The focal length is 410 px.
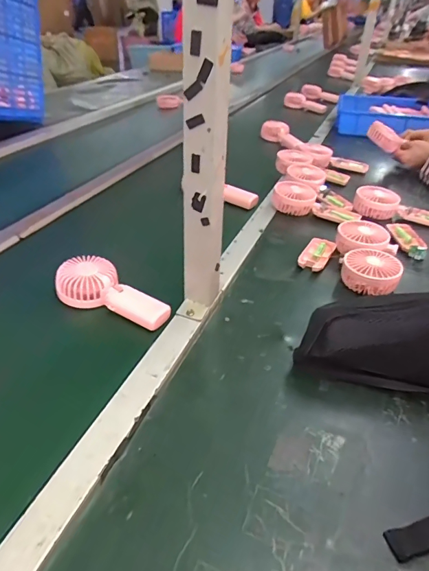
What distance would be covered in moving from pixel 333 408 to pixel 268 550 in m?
0.175

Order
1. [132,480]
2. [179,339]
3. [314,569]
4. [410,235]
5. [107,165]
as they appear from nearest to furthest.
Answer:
[314,569]
[132,480]
[179,339]
[410,235]
[107,165]

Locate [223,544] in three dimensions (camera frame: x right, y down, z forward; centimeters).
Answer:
(0.7, 22.3, 35.1)

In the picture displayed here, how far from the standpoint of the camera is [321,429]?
1.460 ft

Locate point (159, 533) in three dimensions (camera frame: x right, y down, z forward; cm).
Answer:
(-4.8, 21.6, 35.6)

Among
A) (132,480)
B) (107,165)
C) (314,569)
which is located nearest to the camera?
(314,569)

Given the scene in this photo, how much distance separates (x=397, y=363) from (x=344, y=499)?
168 mm

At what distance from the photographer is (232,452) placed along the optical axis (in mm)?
420

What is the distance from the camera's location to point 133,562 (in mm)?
335

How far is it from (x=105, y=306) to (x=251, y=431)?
273 mm

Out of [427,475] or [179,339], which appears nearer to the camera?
[427,475]

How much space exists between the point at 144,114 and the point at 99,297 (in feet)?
4.278

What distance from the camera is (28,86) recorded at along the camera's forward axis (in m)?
1.190

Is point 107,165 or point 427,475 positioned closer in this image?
point 427,475

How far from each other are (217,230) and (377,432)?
11.72 inches

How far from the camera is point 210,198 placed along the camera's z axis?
498mm

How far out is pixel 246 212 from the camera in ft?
2.919

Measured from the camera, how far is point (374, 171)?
3.564 ft

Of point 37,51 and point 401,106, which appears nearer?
point 37,51

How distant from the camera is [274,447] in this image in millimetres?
425

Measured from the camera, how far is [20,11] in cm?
111.0

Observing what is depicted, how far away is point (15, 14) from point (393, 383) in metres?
1.290

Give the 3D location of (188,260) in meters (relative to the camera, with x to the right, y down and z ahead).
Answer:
(-0.037, -0.035, 0.572)
